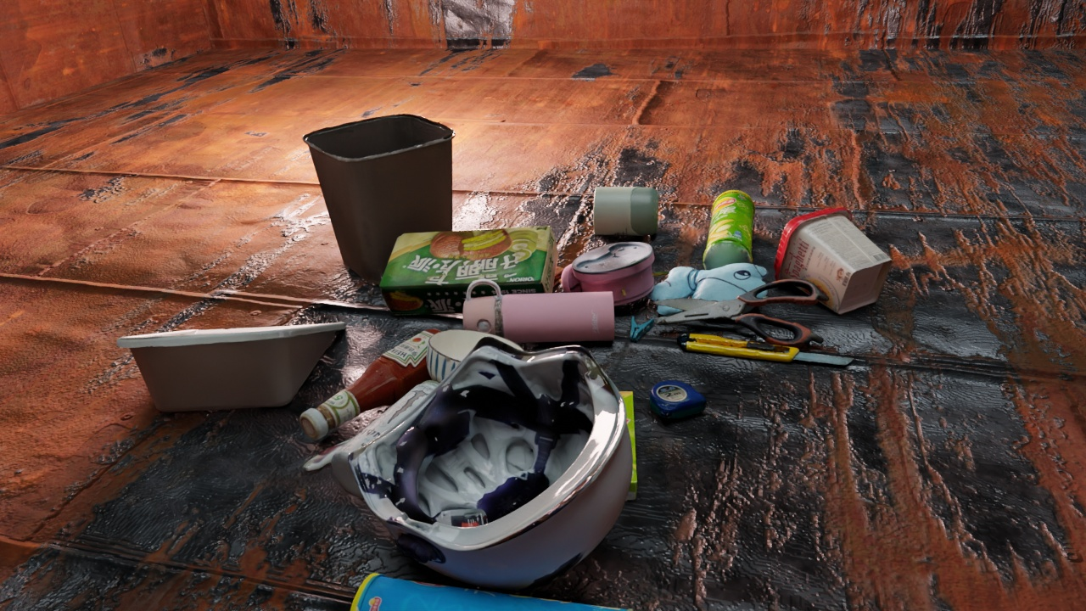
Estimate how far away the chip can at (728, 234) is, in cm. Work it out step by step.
Opposite edges: (730, 190), (726, 264)
Physical span parallel to the image plane ≈ 11.8 cm
Span in the image = √((730 − 726)² + (264 − 190)²) = 74 px
Focal length ≈ 780 px
Distance from the camera = focal length × physical span / span in the image = 780 × 11.8 / 74 = 124.4 cm
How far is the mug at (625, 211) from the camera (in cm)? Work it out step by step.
Opposite edges: (592, 208), (658, 208)
Physical span parallel to the image plane ≈ 11.2 cm
Span in the image = 658 − 592 = 66 px
Distance from the camera = focal length × physical span / span in the image = 780 × 11.2 / 66 = 132.4 cm
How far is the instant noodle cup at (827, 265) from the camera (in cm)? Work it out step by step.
Opposite edges: (783, 228), (883, 285)
Physical span parallel to the image plane ≈ 16.0 cm
Span in the image = √((883 − 783)² + (285 − 228)²) = 115 px
Distance from the camera = focal length × physical span / span in the image = 780 × 16.0 / 115 = 108.5 cm
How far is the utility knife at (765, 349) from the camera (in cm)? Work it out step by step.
Opposite edges: (678, 340), (851, 362)
Physical span parallel to the image plane ≈ 22.0 cm
Span in the image = √((851 − 678)² + (362 − 340)²) = 174 px
Distance from the camera = focal length × physical span / span in the image = 780 × 22.0 / 174 = 98.6 cm
